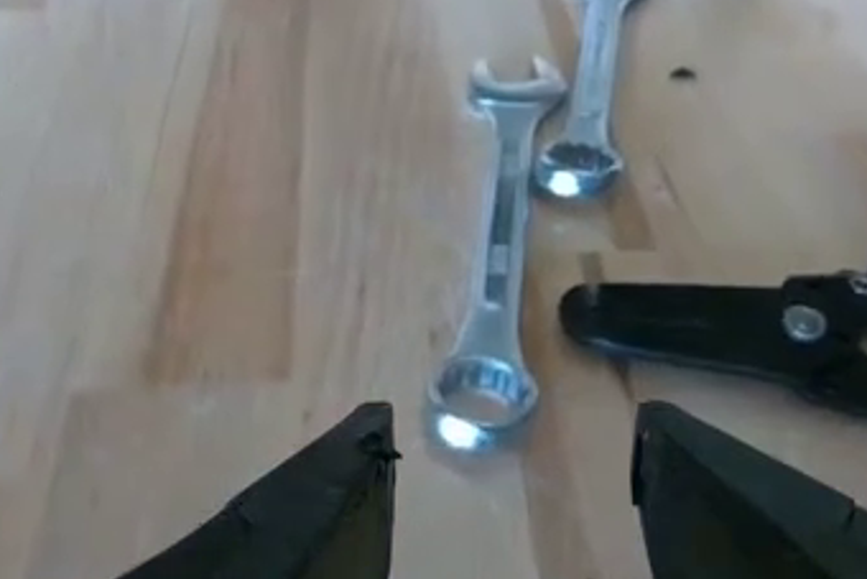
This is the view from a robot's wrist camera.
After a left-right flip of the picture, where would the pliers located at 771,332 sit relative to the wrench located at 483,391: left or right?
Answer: Left
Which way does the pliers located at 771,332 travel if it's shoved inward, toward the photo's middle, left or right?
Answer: Left
